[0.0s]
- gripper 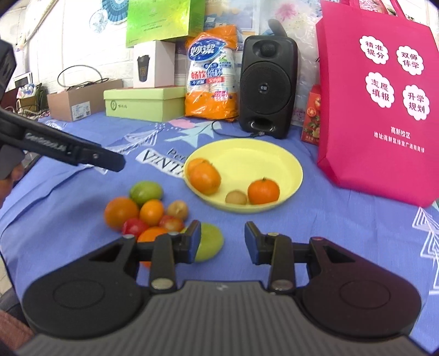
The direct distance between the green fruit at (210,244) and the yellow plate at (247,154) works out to 9.0 inches.
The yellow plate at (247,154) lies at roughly 14.8 inches from the camera.
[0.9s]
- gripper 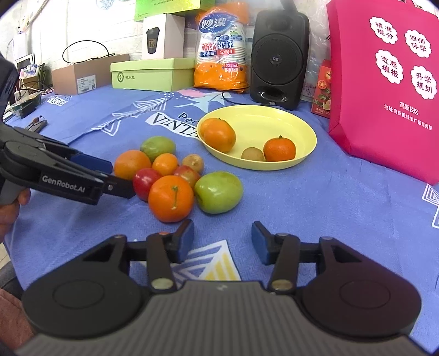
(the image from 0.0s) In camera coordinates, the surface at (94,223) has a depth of 8.6 inches.
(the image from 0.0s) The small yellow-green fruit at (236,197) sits 9.9 inches from the camera.
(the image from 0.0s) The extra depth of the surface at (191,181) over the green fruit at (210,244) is 3.7 inches.
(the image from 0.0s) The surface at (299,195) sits 11.1 inches from the camera.
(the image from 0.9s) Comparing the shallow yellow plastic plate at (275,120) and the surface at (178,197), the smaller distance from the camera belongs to the surface at (178,197).
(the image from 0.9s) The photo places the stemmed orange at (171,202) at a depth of 6.2 inches.
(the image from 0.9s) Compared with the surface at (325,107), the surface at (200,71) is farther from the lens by 4.2 inches.
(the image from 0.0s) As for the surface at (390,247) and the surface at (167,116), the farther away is the surface at (167,116).
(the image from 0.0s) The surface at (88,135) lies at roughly 18.0 inches from the camera.
